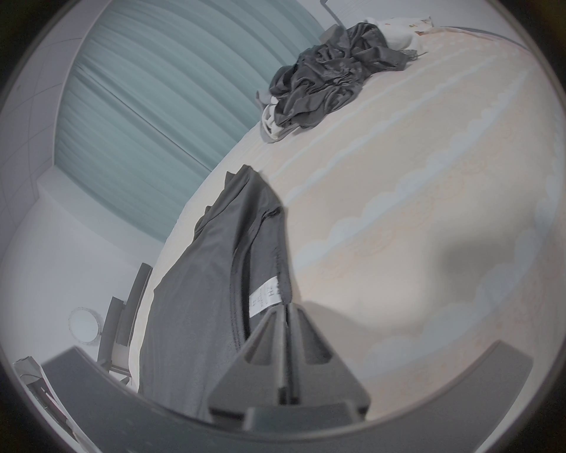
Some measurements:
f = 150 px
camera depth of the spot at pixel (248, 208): 7.2 in.
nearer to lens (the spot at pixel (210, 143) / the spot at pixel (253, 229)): The spot at pixel (253, 229).
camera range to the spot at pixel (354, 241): 3.5 in.
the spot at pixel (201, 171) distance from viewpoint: 57.9 in.
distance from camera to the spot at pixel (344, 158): 5.3 in.
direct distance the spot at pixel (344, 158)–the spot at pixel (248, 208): 4.8 in.
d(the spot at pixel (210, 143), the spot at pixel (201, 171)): 13.1 in.
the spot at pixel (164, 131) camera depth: 43.4 in.
